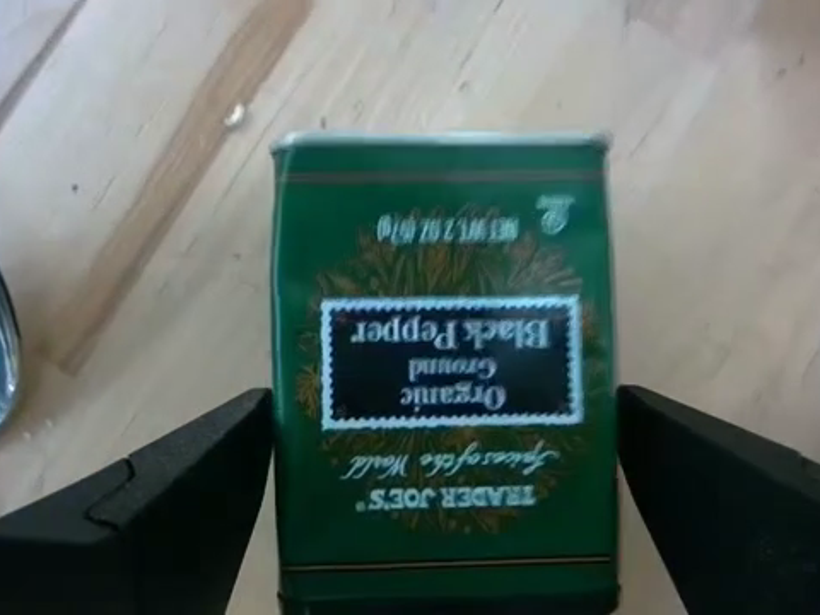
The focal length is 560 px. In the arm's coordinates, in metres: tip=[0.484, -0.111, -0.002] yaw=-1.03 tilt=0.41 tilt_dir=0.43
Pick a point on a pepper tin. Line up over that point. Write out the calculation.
Pepper tin: pixel (438, 292)
Where the gripper would land: (447, 409)
Offset right in the image ≈ -0.004 m
Offset up in the image ≈ 0.021 m
Image right, in the arm's axes = (cos(yaw), sin(yaw)) = (cos(-1.03), sin(-1.03)) = (0.515, -0.857)
Image up, in the arm's axes = (-sin(yaw), cos(yaw)) = (0.857, 0.515)
Move = offset right × image right + offset up × image up = -0.004 × (0.515, -0.857) + 0.021 × (0.857, 0.515) = (0.016, 0.014) m
Target = tip + move = (0.484, -0.111) + (0.016, 0.014) = (0.500, -0.097) m
Length of the move = √(0.016² + 0.014²) = 0.021 m
Lined up before the move (within 0.02 m)? 0.021 ≥ 0.02, so no
